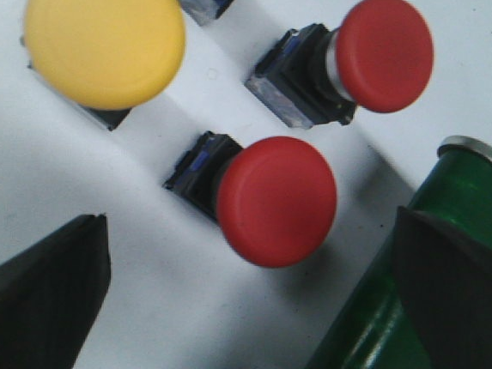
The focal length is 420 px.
Splitting the image with a vertical line between the red button at pixel column 276, row 199 and the yellow button at pixel column 105, row 36, is the yellow button at pixel column 105, row 36 in the left or right part? Answer: Left
A person stands opposite the camera, facing it. Is 'reach left from the red button at pixel column 276, row 199' the right advice for getting the yellow button at pixel column 105, row 36? Answer: No
